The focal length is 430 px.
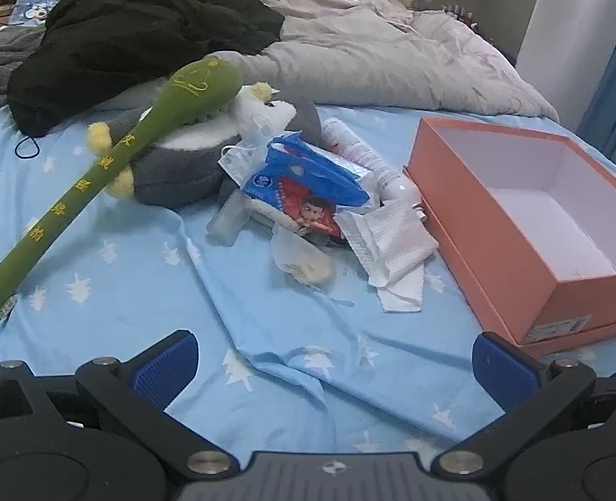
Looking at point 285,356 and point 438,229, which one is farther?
point 438,229

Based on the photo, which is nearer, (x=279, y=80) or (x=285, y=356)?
(x=285, y=356)

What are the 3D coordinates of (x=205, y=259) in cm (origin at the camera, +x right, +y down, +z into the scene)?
(-11.3, 1.0, 46.3)

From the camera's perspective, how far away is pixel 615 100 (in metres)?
1.94

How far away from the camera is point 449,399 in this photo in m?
0.37

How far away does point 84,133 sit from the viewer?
63.0cm

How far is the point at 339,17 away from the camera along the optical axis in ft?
3.60

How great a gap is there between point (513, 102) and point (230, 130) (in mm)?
799

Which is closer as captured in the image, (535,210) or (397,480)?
(397,480)

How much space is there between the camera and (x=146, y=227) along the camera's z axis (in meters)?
0.49

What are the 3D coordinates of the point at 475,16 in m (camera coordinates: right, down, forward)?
(0.915, -1.303, 1.994)

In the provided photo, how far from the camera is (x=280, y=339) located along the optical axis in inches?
15.84

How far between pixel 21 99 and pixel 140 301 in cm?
48.8

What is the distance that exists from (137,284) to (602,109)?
266.9 centimetres

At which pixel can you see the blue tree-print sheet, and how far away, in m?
[121,272], 0.436 m

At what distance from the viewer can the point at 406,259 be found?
18.99 inches

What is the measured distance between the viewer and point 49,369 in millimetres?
328

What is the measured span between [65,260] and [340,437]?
0.35 meters

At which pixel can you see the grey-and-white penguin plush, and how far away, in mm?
(189, 163), 487 mm
